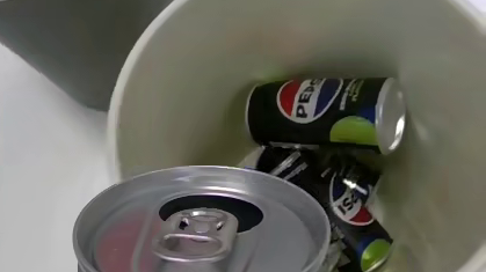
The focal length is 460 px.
* **width of the can at pixel (378,115):** 47 mm.
* **depth of the can at pixel (378,115):** 290 mm.
* **length (the can at pixel (378,115)):** 113 mm.
